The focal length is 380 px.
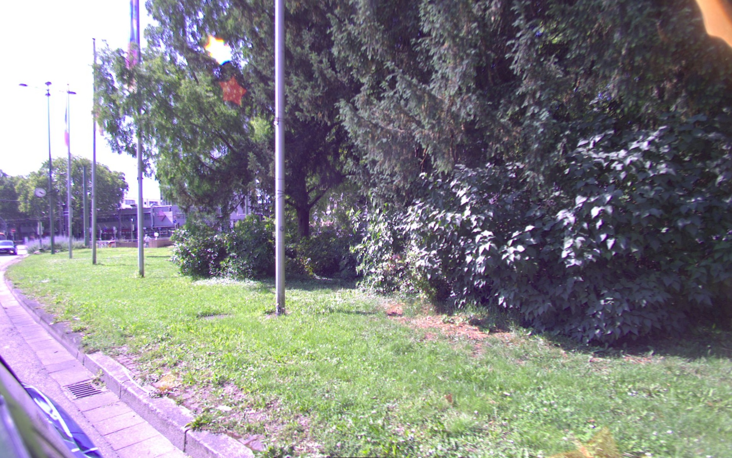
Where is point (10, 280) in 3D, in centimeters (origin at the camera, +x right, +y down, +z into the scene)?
(-1236, 181, 1345)

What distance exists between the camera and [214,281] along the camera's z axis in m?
10.6

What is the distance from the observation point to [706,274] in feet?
12.7

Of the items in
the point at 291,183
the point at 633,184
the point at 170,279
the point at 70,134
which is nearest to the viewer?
the point at 633,184

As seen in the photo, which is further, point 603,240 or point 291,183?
point 291,183

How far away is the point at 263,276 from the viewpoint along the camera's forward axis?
416 inches

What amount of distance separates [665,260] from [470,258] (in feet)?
7.05

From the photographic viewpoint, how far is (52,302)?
7.89 metres

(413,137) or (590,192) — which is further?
(413,137)

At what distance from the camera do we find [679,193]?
3516mm

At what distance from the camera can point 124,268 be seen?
15765 millimetres

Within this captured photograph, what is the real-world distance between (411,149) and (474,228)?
125 cm

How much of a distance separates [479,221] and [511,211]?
0.36 metres

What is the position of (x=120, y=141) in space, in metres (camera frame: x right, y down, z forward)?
(-8.46, -2.96, 13.43)

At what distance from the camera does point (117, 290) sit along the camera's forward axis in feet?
30.5

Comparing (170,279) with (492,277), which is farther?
(170,279)

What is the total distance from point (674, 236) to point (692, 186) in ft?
1.67

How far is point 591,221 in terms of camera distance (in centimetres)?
367

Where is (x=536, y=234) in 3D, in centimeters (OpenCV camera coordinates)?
(186, 7, 400)

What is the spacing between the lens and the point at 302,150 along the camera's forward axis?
10436 mm

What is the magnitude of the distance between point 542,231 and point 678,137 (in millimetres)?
1448

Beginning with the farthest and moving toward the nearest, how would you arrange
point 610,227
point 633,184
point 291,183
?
point 291,183 → point 633,184 → point 610,227

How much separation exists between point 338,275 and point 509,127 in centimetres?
797
